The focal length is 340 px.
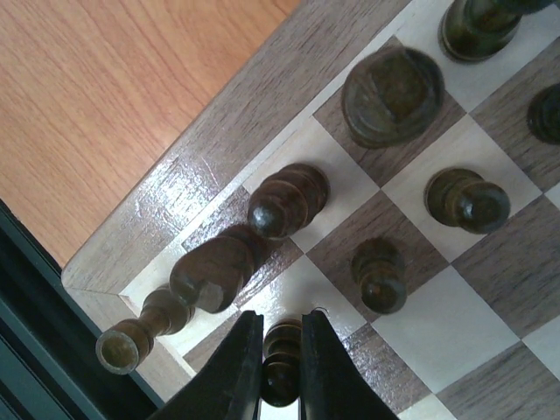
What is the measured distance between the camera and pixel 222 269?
81 millimetres

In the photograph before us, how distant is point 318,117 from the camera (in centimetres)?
10.1

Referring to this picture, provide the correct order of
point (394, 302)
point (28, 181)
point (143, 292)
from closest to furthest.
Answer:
1. point (394, 302)
2. point (143, 292)
3. point (28, 181)

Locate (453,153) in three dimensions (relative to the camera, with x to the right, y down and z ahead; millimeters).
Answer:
(48, -16, 95)

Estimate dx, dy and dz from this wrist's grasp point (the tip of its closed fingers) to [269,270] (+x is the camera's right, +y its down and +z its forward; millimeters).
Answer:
(-4, -14, 17)

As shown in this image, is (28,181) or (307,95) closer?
(307,95)

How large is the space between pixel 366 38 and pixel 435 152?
3.7 cm

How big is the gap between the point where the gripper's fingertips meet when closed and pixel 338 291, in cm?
2.3

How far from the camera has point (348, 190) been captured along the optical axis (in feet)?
0.34

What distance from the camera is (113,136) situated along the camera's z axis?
0.14 meters

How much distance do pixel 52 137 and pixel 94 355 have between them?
0.386ft

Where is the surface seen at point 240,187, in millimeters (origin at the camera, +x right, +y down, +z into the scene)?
(-13, -7, 110)

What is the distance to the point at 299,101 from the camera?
0.10 meters

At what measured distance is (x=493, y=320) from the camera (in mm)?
99

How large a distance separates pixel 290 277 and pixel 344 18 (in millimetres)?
79

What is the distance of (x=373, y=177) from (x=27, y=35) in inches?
6.09

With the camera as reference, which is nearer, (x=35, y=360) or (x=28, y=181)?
(x=28, y=181)

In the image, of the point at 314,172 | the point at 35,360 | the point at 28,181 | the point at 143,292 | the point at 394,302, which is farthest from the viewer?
the point at 35,360

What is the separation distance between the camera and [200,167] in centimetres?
11.1

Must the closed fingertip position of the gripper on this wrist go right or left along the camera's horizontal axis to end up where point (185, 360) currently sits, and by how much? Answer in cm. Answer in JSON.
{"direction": "left", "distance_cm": 3.6}

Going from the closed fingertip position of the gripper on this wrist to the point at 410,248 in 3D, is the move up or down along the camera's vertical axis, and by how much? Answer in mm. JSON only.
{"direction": "up", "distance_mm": 22}

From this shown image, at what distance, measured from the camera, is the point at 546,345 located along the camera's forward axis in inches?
3.83

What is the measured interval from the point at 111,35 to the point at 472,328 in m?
0.17

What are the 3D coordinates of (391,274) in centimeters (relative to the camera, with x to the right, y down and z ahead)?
(2.6, 1.5, 8.0)

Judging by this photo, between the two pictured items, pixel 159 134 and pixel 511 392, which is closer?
pixel 511 392

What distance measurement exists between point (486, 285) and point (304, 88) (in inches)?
3.07

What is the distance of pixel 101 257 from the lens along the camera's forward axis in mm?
125
